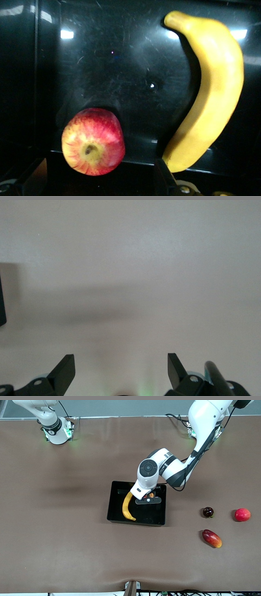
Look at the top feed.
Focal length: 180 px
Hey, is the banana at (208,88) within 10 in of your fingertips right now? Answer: Yes
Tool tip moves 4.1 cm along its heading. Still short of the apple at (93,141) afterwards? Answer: No
